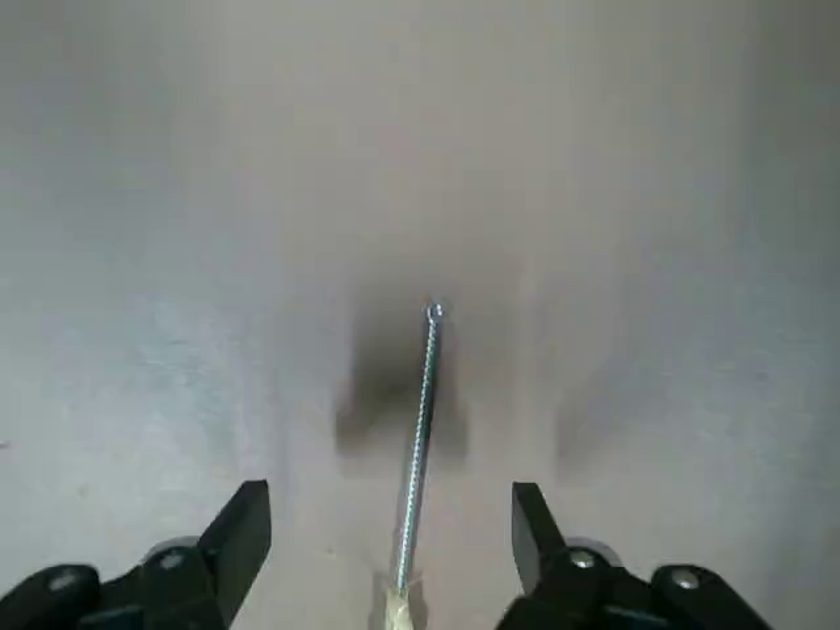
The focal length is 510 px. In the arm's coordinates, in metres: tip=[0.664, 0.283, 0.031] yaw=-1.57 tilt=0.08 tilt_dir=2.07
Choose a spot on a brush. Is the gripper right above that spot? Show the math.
Brush: pixel (420, 448)
Going straight down, the gripper lands at: (402, 462)
Error right in the picture ~ 0.007 m
Error up in the picture ~ 0.006 m
Picture right, in the arm's axes = (cos(yaw), sin(yaw)) = (cos(-1.57), sin(-1.57)) = (0.001, -1.000)
Picture up, in the arm's axes = (-sin(yaw), cos(yaw)) = (1.000, 0.001)
Move = error right * picture right + error up * picture up = 0.007 * (0.001, -1.000) + 0.006 * (1.000, 0.001) = (0.006, -0.007) m
New position = tip + move = (0.664, 0.283) + (0.006, -0.007) = (0.670, 0.276) m
Length of the move = sqrt(0.006**2 + (-0.007)**2) = 0.009 m
Lined up (within 0.02 m)? 0.009 < 0.02, so yes
